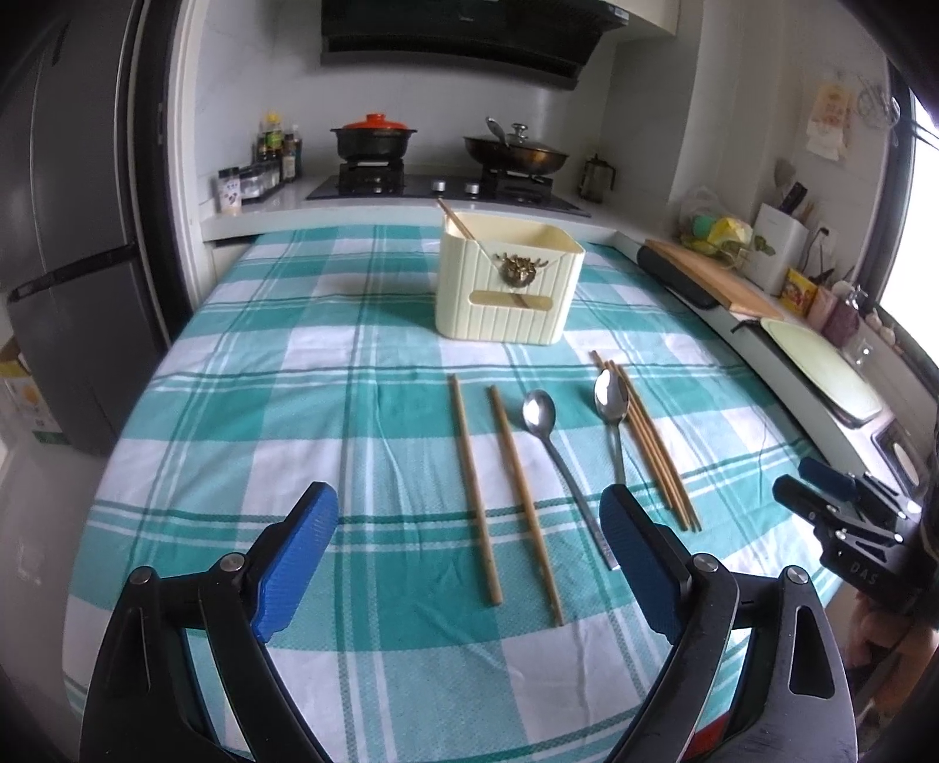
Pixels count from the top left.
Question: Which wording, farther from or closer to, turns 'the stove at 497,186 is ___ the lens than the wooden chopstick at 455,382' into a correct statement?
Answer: farther from

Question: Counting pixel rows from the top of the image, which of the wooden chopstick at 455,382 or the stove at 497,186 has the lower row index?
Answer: the stove

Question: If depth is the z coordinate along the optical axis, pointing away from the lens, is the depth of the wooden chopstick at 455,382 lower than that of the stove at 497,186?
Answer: yes

